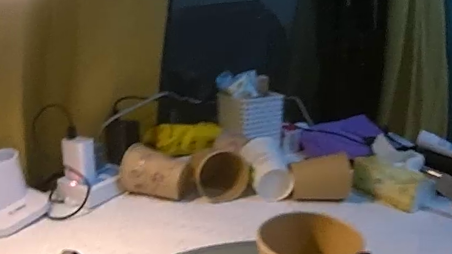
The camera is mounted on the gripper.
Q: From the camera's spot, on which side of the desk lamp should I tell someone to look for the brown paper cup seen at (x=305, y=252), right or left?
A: right
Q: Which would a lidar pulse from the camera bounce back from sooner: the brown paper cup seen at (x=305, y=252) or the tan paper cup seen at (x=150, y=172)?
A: the brown paper cup
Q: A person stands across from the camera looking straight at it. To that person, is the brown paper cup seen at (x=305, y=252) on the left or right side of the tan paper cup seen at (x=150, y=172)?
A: left
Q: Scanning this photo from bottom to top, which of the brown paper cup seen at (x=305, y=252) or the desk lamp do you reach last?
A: the desk lamp
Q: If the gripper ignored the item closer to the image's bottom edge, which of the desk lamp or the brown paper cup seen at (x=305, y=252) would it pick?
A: the desk lamp
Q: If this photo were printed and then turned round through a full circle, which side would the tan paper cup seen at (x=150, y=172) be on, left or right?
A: left
